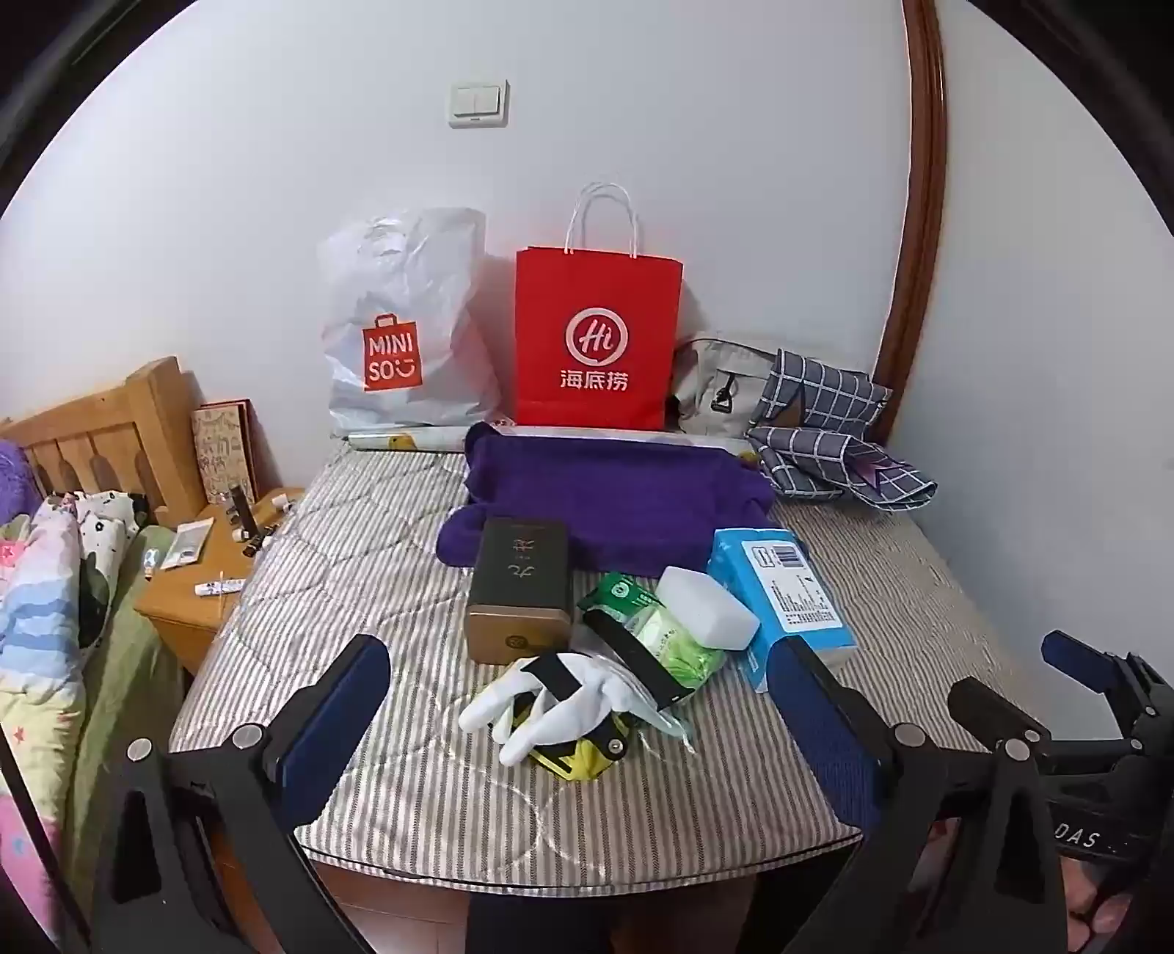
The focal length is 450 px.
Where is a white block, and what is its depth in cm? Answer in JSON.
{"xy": [695, 597], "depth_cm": 34.3}
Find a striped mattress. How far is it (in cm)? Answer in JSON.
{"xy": [425, 803], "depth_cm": 25.2}
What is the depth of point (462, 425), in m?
0.621
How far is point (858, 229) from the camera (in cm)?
59.3
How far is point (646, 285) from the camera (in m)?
0.558
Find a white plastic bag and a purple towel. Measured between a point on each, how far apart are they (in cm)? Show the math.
White plastic bag: pixel (405, 269), depth ≈ 49.4 cm
Purple towel: pixel (637, 508), depth ≈ 54.1 cm
Offset across the image ≈ 42.8 cm
Depth offset = 54.1 - 49.4 = 4.7 cm
Straight-line distance = sqrt(offset across the image^2 + depth offset^2) = sqrt(42.8^2 + 4.7^2) = 43.1 cm
